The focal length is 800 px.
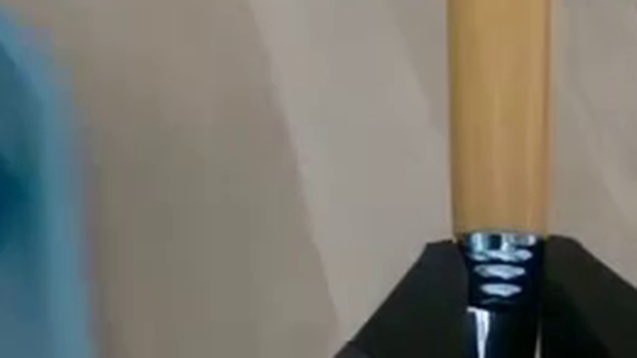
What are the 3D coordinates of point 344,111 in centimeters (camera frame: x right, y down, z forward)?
(0.9, -2.1, 24.9)

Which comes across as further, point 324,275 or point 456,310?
point 324,275

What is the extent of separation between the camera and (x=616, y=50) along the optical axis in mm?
263

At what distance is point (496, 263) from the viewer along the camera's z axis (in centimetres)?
9.5

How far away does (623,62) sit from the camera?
0.856 feet

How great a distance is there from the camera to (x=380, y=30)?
0.869 feet

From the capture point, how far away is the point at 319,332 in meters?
0.216

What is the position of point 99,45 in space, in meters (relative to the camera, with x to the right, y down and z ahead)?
(-0.068, -0.043, 0.259)

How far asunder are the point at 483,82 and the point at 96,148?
0.169 m

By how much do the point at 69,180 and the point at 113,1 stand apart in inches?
2.79

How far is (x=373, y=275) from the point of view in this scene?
0.224 meters

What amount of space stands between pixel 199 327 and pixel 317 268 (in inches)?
1.37

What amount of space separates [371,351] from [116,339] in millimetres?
154

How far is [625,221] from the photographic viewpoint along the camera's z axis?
9.14 inches

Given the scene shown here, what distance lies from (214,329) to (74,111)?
81 mm

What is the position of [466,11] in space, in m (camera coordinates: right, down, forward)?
(0.018, -0.021, 0.096)

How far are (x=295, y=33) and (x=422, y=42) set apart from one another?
4.2 centimetres

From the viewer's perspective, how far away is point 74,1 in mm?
267

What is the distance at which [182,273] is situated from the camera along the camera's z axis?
0.224 m
